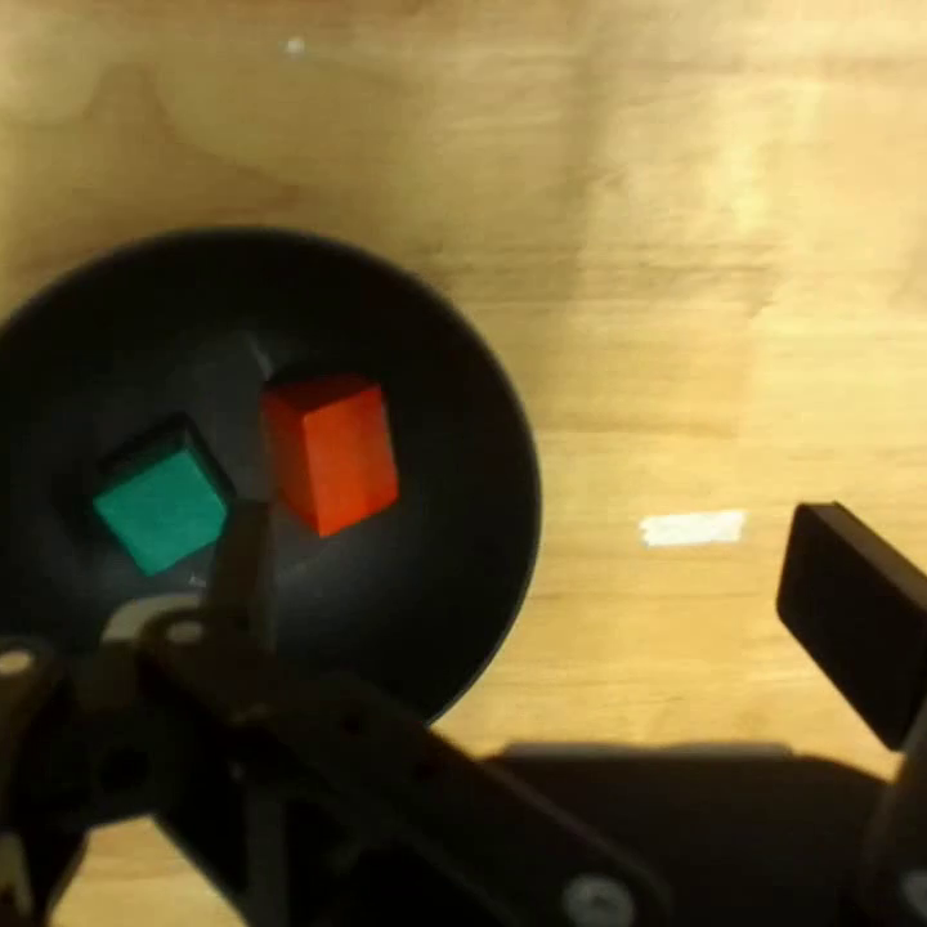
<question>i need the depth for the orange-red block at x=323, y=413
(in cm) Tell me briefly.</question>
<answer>Somewhere near 30.2 cm.</answer>
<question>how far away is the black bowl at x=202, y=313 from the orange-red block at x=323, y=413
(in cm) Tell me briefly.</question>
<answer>roughly 5.1 cm</answer>
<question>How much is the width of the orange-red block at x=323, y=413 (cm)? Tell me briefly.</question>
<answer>Something like 4.1 cm.</answer>
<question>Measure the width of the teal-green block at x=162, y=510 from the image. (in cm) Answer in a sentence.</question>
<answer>I'd estimate 3.6 cm.</answer>
